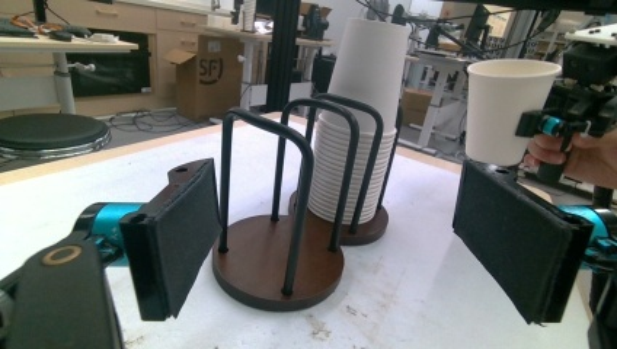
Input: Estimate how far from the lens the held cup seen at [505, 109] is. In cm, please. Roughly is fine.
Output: approximately 29 centimetres
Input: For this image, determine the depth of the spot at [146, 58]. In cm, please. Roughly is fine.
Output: approximately 236 centimetres
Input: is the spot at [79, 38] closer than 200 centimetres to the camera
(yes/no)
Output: yes
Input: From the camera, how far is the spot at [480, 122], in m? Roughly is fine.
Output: approximately 0.31 metres
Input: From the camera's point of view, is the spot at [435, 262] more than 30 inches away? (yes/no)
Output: no
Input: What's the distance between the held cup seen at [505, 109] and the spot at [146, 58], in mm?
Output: approximately 2627 millimetres
